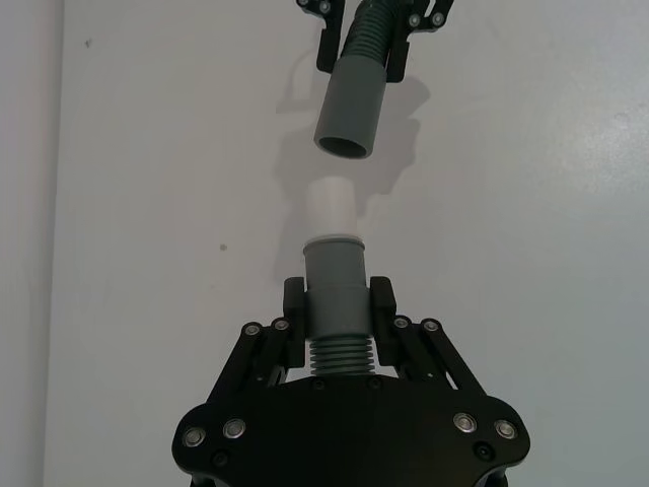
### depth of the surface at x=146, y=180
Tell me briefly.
Close to 29.5 centimetres.

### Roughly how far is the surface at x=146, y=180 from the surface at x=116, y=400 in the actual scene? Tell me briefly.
My estimate is 15.3 centimetres.

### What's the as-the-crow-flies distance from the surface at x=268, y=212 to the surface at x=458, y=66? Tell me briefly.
Straight line: 17.0 centimetres.

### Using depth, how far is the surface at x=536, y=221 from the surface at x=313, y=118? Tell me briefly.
Looks like 16.3 centimetres.

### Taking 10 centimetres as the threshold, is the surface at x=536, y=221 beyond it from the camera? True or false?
true

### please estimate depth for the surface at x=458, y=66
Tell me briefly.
The surface at x=458, y=66 sits about 28.1 centimetres away.

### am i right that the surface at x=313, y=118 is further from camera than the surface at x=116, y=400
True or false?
true

